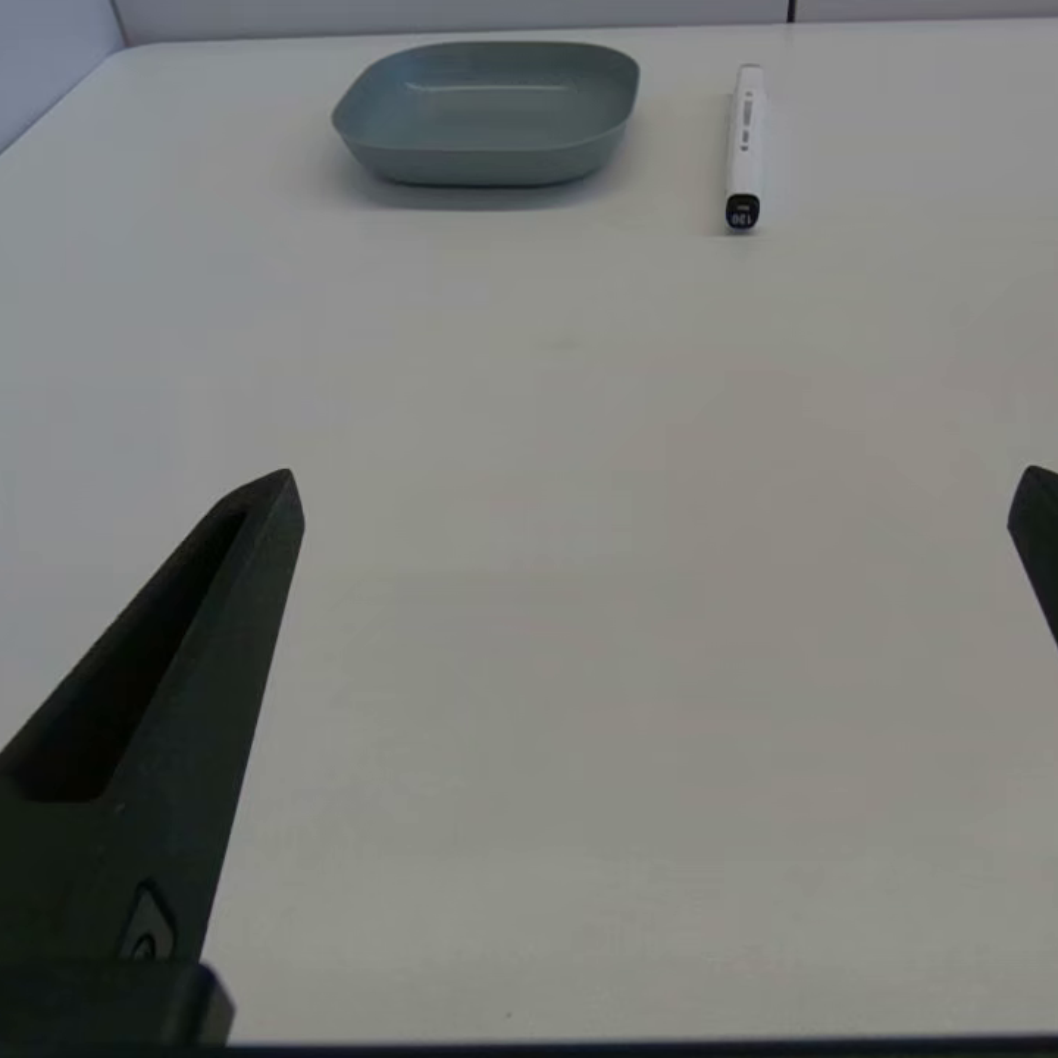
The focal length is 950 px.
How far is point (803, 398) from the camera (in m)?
0.30
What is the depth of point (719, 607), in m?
0.24
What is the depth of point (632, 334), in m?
0.33
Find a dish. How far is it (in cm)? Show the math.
Location: (488, 109)
Edges: (332, 114), (631, 114)
Size in the image = 631 − 332 = 299 px
Physical size ≈ 13.6 cm
Depth = focal length × physical size / size in the image = 950 × 13.6 / 299 = 43.2 cm
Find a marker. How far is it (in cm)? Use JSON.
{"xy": [744, 146], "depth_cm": 40.4}
